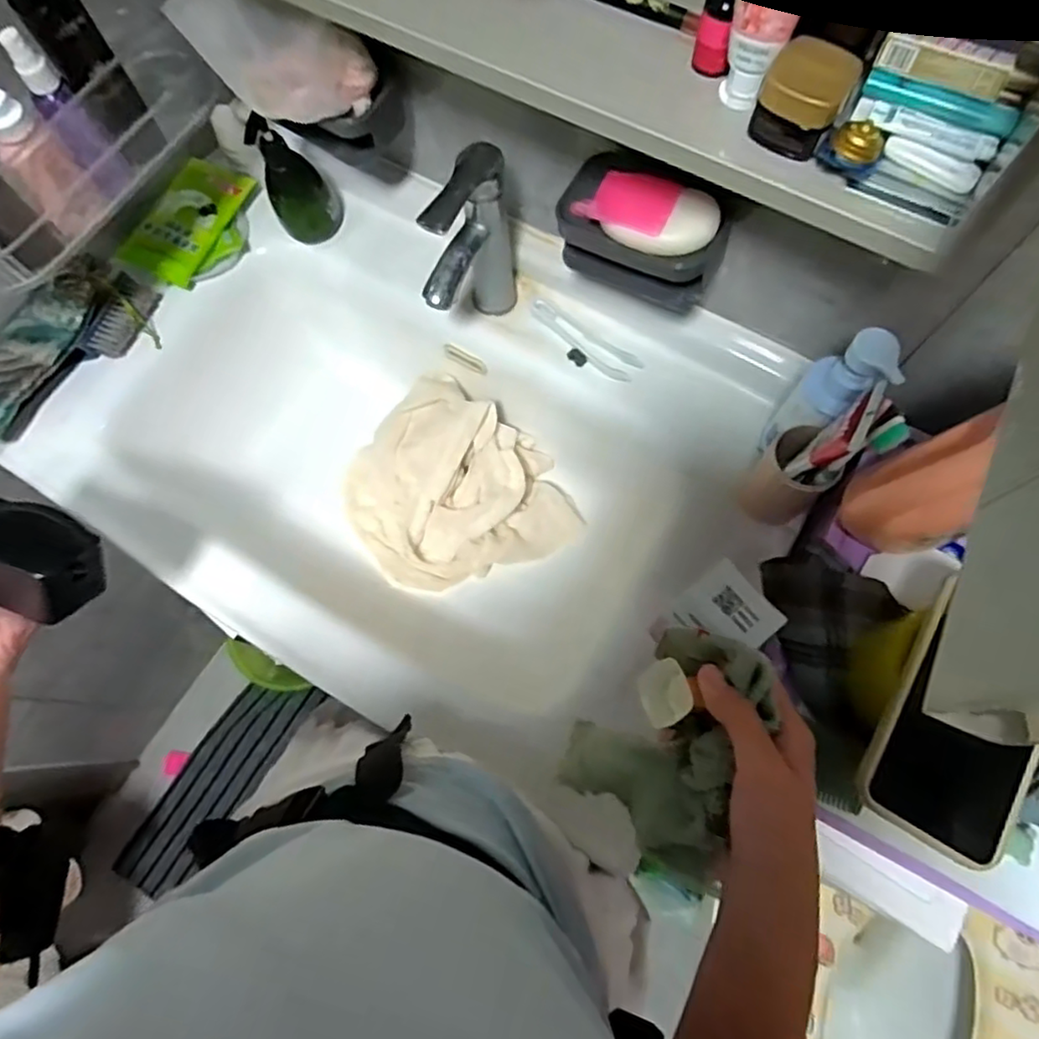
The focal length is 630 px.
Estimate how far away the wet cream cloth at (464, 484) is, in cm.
72.0
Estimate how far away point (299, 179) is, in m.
0.635
